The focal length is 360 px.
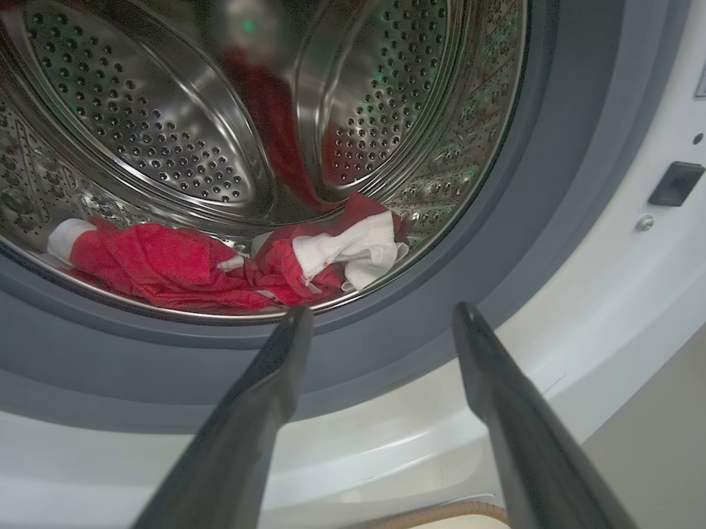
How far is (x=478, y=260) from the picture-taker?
18.5cm

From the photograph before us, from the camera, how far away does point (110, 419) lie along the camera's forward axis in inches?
7.85

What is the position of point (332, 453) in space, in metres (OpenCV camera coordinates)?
(-0.014, 0.125, 0.239)

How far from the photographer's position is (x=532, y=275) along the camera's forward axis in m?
0.156

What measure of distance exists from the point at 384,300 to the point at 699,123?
7.20 inches

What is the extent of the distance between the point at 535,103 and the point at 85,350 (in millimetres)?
270

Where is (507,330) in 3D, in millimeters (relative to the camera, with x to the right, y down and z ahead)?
(82, 36, 186)

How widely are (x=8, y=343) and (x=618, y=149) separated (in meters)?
0.294

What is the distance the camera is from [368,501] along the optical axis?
10.61 inches

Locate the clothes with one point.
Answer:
(160, 264)

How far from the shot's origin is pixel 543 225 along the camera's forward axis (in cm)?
14.0

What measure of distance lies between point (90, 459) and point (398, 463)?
18.6 centimetres

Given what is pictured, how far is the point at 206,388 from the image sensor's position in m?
0.232

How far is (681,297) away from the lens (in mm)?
168

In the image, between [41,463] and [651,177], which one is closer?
[651,177]

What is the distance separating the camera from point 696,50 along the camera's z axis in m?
0.099

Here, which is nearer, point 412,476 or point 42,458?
point 42,458

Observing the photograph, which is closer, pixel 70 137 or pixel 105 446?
pixel 105 446
